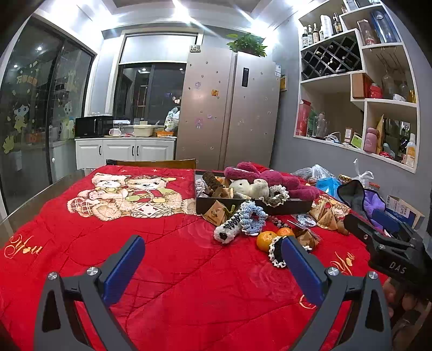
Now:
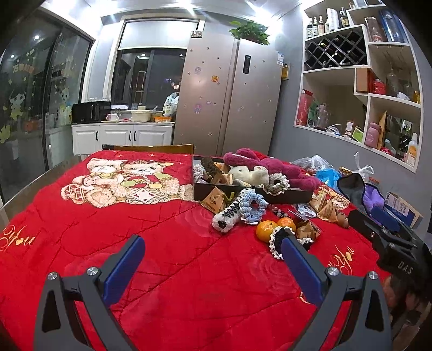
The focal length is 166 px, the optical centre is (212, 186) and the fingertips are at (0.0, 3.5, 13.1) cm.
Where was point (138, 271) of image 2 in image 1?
[143, 280]
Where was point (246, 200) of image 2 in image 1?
[246, 212]
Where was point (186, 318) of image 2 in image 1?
[189, 323]
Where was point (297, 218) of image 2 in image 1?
[296, 227]
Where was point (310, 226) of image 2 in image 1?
[309, 235]
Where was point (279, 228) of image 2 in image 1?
[278, 237]
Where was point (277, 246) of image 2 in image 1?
[277, 255]
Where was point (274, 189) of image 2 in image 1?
[273, 201]
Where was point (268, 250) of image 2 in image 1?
[268, 259]
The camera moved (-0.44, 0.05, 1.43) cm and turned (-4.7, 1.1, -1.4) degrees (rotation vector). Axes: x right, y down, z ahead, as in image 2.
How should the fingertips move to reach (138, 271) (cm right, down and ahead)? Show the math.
Same point in image 1: (143, 280)
Lens distortion: too large to triangulate
Depth ≈ 16.3 cm
Right of the camera ≈ -8.7 cm
Down from the camera ≈ 10.1 cm
From the fingertips = (right, down, depth) - fingertips = (-8.7, 10.1, 16.3) - (0.0, 3.5, 13.1) = (-8.7, 6.6, 3.2) cm
If I closed now, would that point be between the fingertips? no
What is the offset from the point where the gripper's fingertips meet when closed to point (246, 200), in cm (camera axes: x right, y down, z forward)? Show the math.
Same point in image 1: (246, 212)
Lens distortion: small
Without the rotation = (246, 212) rotated by (4.7, -1.1, 1.4) degrees = (242, 199)
Parallax in x = 242 - 246 = -4 px, too small to triangulate
Depth ≈ 28.9 cm
Right of the camera = (x - centre x) × depth / focal length = (246 - 212) × 28.9 / 166 = 5.9 cm
Down from the camera = (y - centre y) × depth / focal length = (200 - 186) × 28.9 / 166 = 2.4 cm
From the fingertips = (right, down, depth) - fingertips = (5.9, 2.4, 28.9) - (0.0, 3.5, 13.1) = (5.9, -1.1, 15.8) cm
If I closed now, would that point be between the fingertips? no
